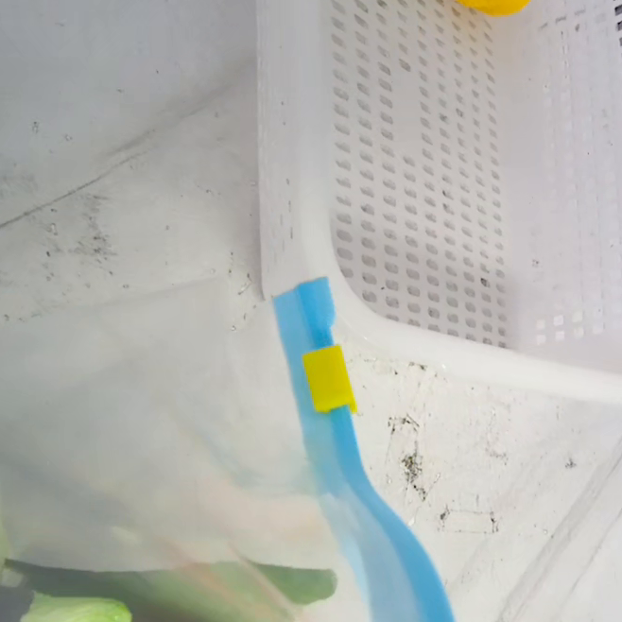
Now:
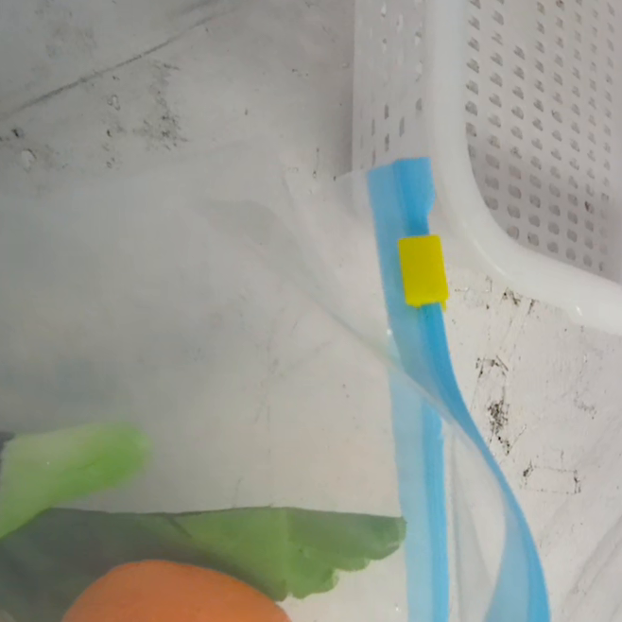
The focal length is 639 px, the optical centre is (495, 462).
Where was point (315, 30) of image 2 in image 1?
[225, 158]
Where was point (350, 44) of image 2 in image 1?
[256, 167]
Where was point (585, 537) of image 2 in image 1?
[506, 572]
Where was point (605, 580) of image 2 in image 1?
[530, 611]
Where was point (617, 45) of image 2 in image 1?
[501, 147]
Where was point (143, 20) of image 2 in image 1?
[76, 163]
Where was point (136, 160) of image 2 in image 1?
[72, 273]
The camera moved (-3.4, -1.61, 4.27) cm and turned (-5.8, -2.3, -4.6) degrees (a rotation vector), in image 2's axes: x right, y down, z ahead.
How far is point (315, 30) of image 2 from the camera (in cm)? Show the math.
Same point in image 1: (225, 158)
Lens distortion: small, but non-square pixels can throw off triangulation
Estimated depth ≈ 25.3 cm
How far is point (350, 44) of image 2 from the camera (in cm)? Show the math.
Same point in image 1: (256, 167)
Lens distortion: small, but non-square pixels can throw off triangulation
Estimated depth ≈ 26.4 cm
